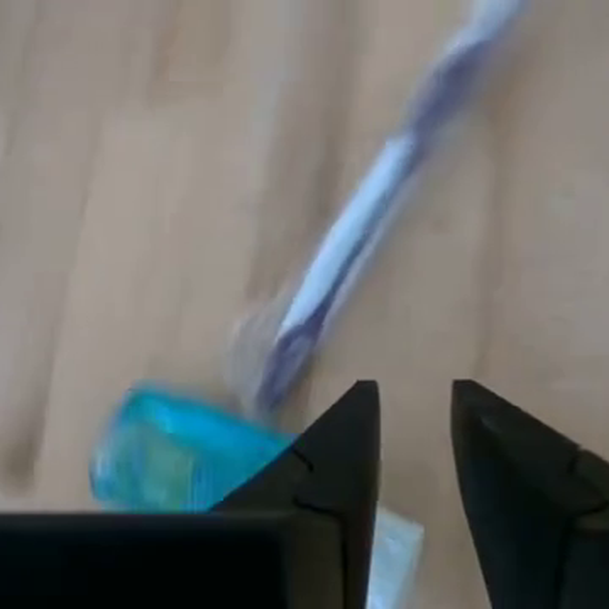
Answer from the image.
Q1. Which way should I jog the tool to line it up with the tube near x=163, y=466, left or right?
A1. left

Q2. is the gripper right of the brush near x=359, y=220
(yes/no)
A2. yes

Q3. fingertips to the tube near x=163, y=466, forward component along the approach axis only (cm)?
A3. 2.2

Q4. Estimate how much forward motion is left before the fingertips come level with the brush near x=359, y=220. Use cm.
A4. 5.1

